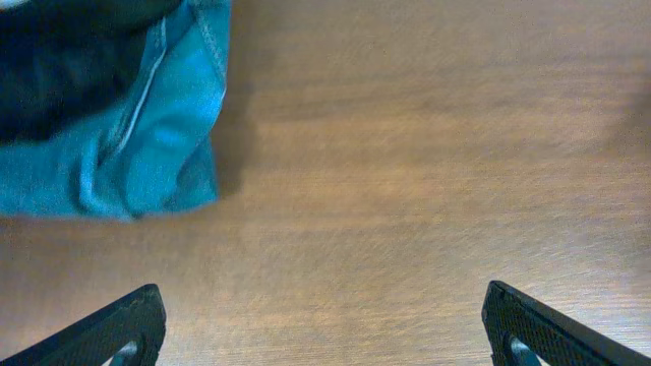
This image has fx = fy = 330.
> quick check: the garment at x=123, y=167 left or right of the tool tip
left
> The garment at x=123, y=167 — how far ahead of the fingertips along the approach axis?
approximately 13.6 centimeters
